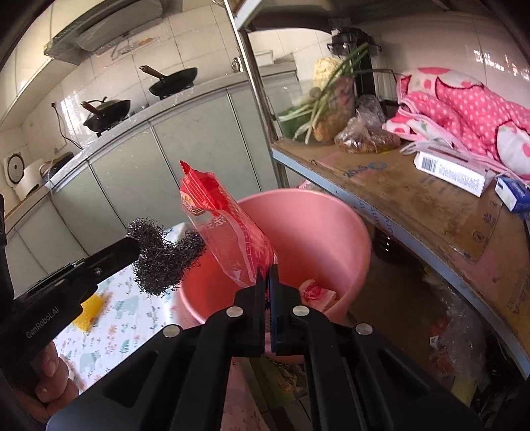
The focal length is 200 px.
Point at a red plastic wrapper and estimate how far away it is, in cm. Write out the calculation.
Pixel: (241, 249)
Endpoints: (201, 235), (239, 205)
Size in the image = sqrt((239 - 201)^2 + (235 - 205)^2) = 48 px
Physical size ≈ 3.4 cm
Depth = focal length * physical size / size in the image = 200 * 3.4 / 48 = 14.2 cm
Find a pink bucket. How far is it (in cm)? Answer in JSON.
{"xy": [319, 238], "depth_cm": 31.6}
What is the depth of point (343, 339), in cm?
6.7
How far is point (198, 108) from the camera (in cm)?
81.5
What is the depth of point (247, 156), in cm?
102.0
